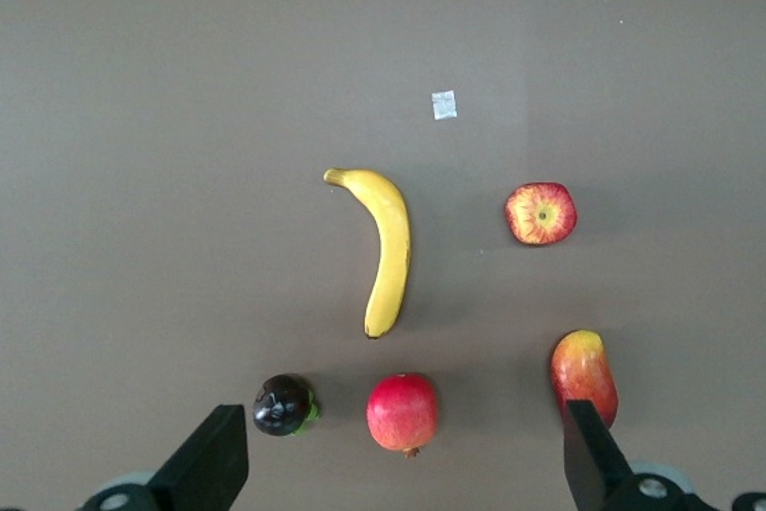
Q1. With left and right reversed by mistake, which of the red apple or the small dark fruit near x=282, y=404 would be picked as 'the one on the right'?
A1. the small dark fruit

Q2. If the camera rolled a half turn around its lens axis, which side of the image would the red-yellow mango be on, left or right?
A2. left

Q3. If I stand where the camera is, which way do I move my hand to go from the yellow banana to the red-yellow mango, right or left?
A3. right

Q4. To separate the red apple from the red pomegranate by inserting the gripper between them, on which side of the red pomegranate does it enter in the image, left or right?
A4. right

